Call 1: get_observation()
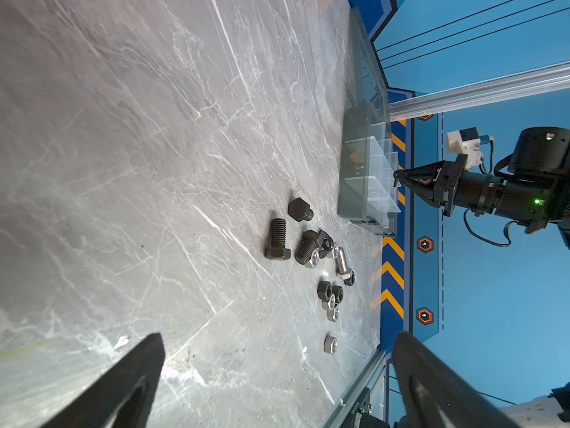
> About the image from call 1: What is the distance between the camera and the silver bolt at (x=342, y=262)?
409 millimetres.
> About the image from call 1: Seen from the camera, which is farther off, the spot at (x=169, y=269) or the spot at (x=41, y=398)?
The spot at (x=169, y=269).
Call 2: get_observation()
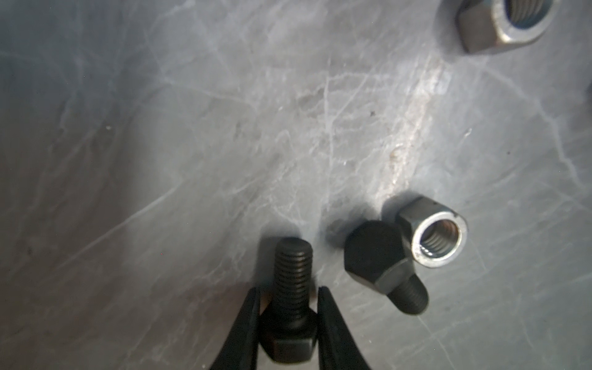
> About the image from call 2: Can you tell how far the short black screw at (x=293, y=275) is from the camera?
80 millimetres.
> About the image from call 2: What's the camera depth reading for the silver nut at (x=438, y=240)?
89 millimetres.
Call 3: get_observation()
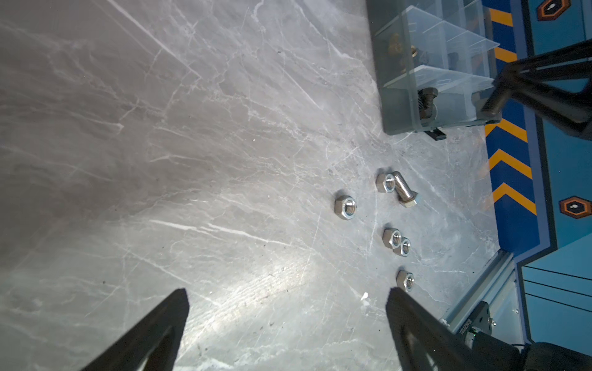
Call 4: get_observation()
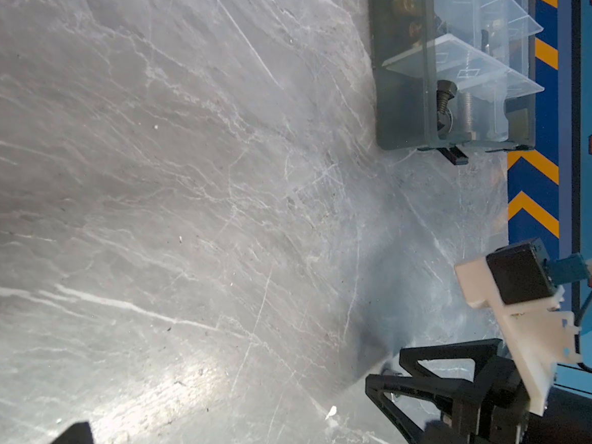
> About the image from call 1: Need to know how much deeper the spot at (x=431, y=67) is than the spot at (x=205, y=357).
453 millimetres.
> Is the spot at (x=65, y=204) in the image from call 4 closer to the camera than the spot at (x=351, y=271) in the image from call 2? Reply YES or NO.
NO.
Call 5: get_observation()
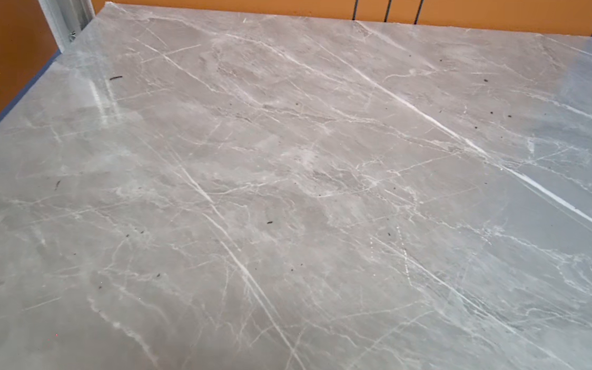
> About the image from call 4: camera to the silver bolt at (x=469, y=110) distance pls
393 millimetres.
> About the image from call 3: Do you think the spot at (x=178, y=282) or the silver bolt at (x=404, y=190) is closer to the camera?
The spot at (x=178, y=282).
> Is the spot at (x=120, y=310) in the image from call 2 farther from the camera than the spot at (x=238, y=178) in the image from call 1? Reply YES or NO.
NO.
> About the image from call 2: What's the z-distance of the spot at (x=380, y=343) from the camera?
109 millimetres.
